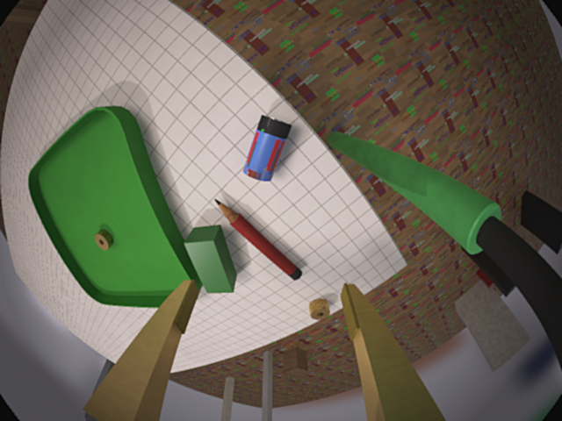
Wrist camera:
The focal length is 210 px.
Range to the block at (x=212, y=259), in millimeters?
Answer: 193 mm
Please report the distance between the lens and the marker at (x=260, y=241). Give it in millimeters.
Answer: 205 mm
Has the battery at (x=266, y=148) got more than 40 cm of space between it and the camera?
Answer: no
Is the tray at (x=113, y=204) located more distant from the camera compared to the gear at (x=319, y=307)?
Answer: no
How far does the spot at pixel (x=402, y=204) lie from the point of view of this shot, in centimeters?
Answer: 120 cm
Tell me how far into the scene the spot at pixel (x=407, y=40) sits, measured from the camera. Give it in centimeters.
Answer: 75 cm
